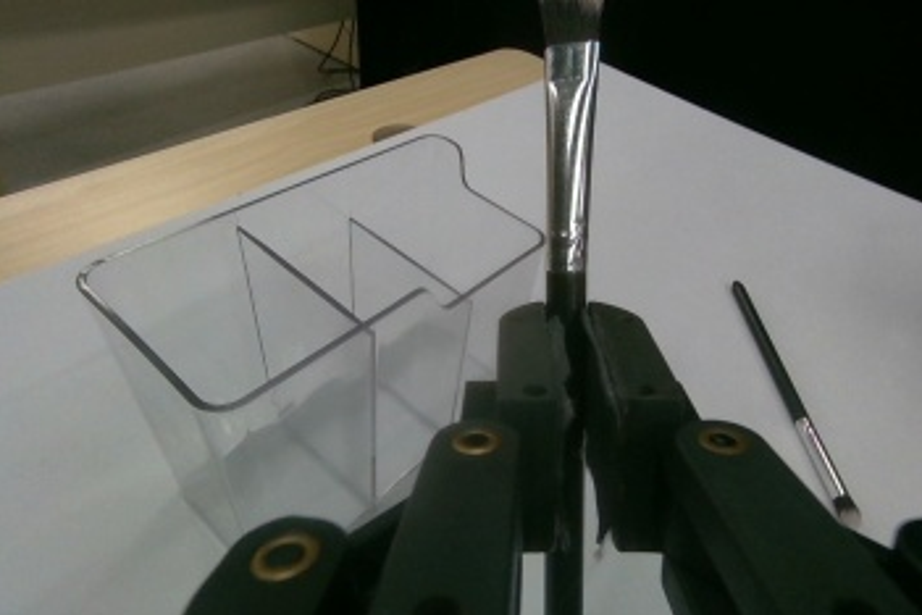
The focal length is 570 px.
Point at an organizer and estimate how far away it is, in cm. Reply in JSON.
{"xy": [298, 319], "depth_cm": 16.6}
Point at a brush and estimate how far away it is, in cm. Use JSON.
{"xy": [831, 482], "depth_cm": 25.3}
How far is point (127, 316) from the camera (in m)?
0.150
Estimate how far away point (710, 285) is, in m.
0.346
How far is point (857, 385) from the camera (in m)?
0.305
